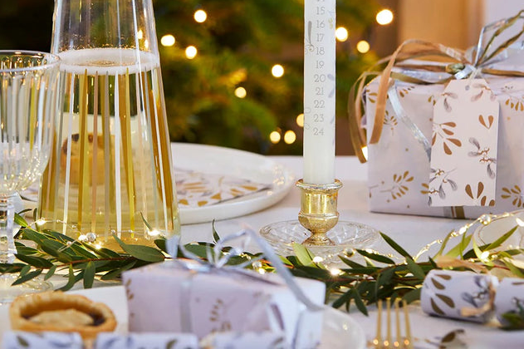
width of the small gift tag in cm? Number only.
5.0

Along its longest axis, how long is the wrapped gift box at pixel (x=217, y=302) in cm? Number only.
10.9

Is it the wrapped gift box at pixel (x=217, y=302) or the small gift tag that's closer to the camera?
wrapped gift box

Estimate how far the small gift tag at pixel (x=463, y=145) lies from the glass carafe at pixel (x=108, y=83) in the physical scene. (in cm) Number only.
28.8

